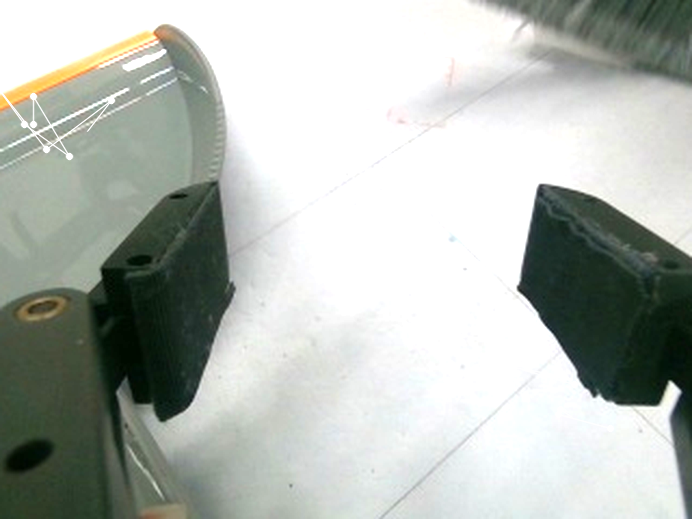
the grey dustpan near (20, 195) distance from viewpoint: 17.6 cm.
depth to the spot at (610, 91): 19.6 cm.
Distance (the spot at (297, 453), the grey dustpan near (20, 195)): 14.1 cm.
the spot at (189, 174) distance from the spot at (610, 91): 17.6 cm.
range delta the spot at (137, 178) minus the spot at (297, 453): 4.6 cm.
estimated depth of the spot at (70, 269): 16.1 cm.
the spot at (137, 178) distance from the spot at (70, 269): 4.2 cm.
